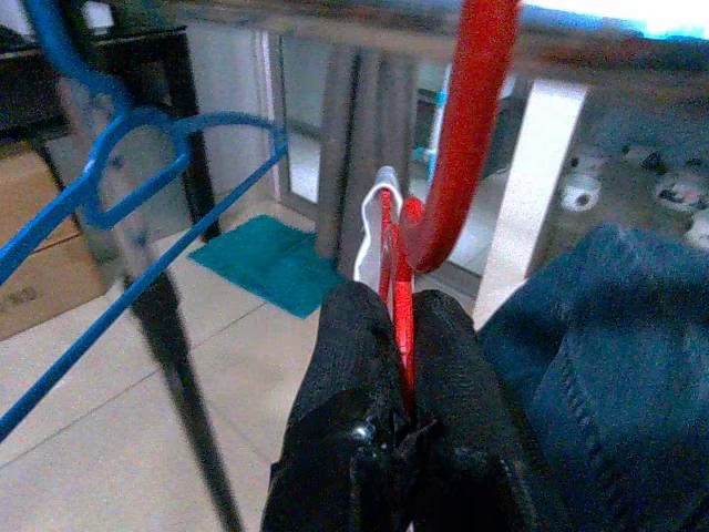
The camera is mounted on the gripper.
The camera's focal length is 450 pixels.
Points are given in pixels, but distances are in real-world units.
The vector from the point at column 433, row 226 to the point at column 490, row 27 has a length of 2.5 cm.
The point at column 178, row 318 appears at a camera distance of 29.1 cm.
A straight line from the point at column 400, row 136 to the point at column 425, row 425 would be 92.5 cm long.
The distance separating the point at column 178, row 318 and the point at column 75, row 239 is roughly 102.0 cm.
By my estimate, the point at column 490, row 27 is 5.1 cm from the camera.
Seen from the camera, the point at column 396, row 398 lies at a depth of 6.4 cm.
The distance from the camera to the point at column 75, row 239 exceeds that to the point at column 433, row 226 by 105.8 cm.
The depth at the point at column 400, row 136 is 93.9 cm.
